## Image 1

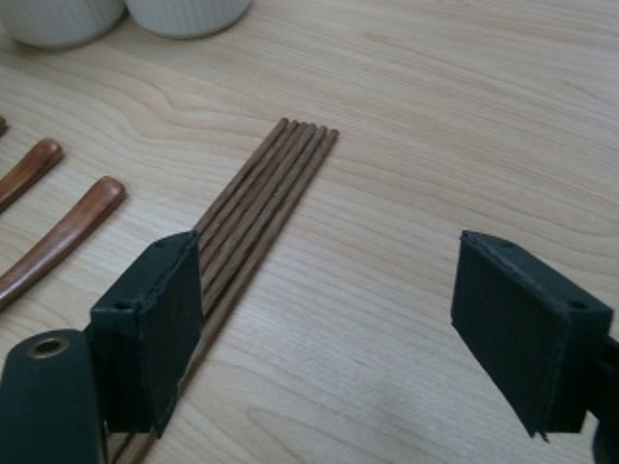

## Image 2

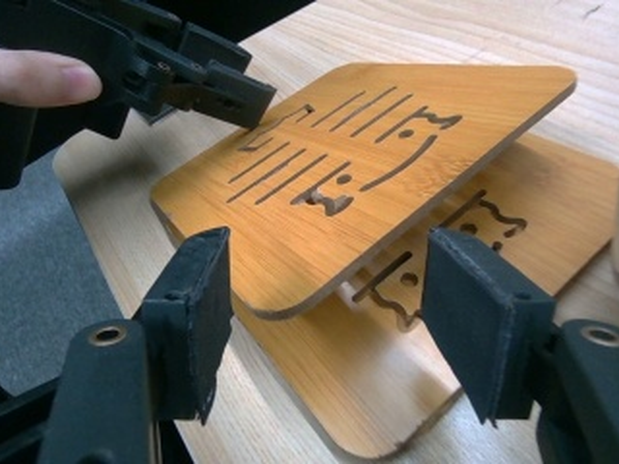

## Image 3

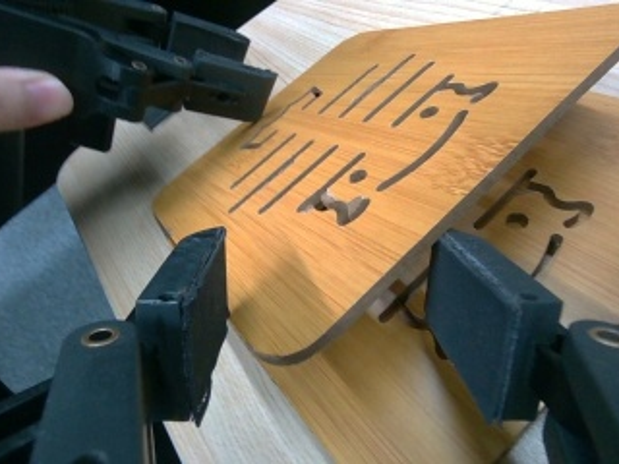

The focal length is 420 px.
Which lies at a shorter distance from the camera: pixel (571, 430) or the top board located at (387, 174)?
pixel (571, 430)
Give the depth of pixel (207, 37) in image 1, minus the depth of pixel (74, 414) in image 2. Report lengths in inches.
8.7 inches
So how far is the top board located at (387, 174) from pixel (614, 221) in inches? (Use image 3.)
around 2.6 inches
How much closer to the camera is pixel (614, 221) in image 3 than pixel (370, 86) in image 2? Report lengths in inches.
3.4 inches
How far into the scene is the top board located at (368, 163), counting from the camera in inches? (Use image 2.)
around 5.9 inches
